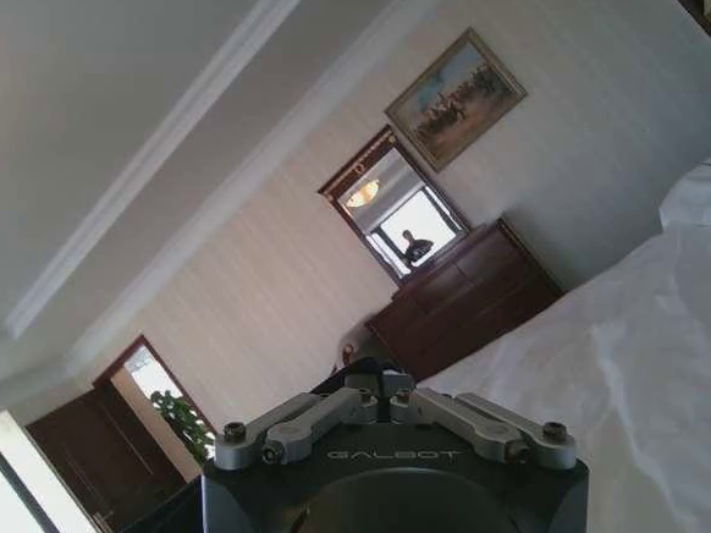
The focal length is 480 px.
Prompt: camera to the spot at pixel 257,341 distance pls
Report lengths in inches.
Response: Close to 165.9in.

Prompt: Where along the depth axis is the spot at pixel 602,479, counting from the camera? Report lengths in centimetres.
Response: About 63.7cm.

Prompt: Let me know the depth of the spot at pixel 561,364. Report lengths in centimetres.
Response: 104.5cm, roughly.

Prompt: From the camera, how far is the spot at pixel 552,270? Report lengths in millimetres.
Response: About 3359mm.

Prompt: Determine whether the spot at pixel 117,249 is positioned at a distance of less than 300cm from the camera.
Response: nope

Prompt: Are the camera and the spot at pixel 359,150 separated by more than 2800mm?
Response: yep

